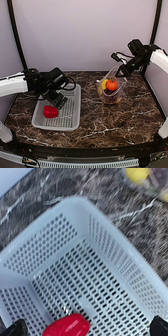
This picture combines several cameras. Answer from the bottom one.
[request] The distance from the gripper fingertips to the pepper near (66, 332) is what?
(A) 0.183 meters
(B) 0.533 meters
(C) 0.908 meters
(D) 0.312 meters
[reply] (A)
